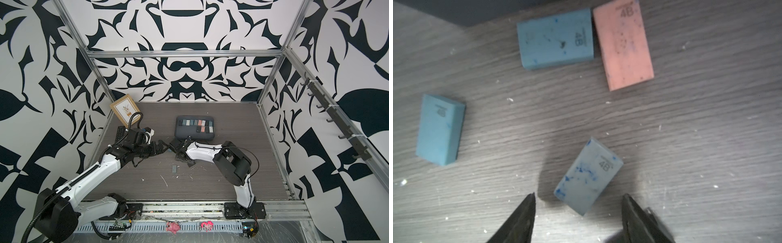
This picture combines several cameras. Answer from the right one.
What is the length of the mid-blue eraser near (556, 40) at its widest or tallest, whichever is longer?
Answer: About 43 millimeters.
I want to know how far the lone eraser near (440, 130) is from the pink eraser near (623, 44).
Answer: About 129 millimeters.
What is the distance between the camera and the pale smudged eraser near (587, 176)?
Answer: About 87 millimeters.
